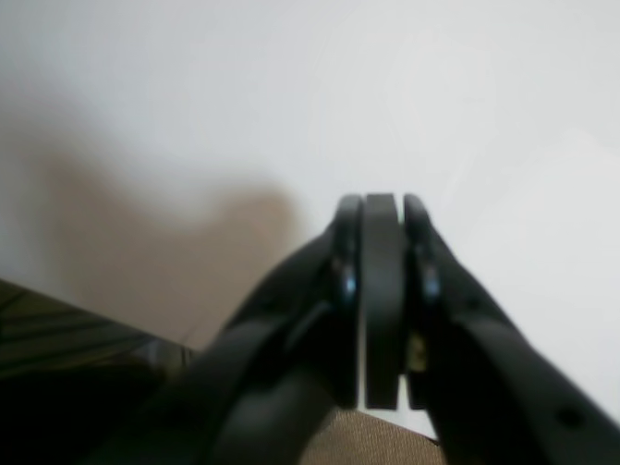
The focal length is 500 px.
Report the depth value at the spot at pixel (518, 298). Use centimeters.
15.8
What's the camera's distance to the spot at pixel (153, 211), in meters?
0.223
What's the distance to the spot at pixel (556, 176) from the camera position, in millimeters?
155
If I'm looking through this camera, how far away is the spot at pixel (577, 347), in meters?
0.149
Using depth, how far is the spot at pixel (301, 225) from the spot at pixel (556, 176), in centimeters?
9.4
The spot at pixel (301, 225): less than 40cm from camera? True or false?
true
